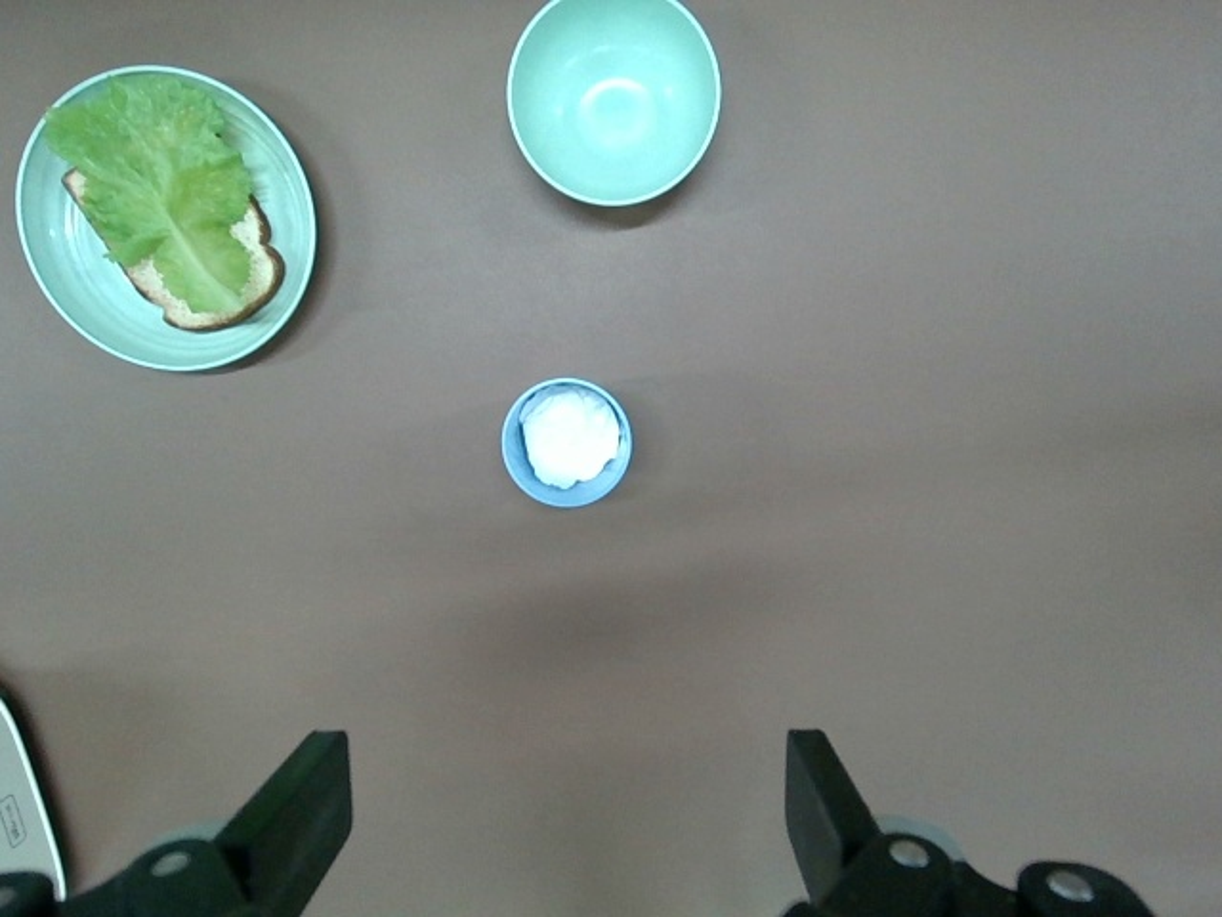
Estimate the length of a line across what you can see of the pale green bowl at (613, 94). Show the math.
Real span ≈ 13.5 cm
Edges: (508, 103), (718, 103)
Span in pixels = 718 - 508 = 210 px
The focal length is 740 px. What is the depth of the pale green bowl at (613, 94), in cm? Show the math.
Distance = focal length · real span / span in pixels = 740 · 13.5 / 210 = 47.6 cm
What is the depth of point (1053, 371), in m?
0.55
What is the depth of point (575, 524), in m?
0.56
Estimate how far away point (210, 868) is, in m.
0.10
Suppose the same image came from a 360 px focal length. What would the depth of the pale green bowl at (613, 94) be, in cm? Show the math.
Distance = focal length · real span / span in pixels = 360 · 13.5 / 210 = 23.1 cm
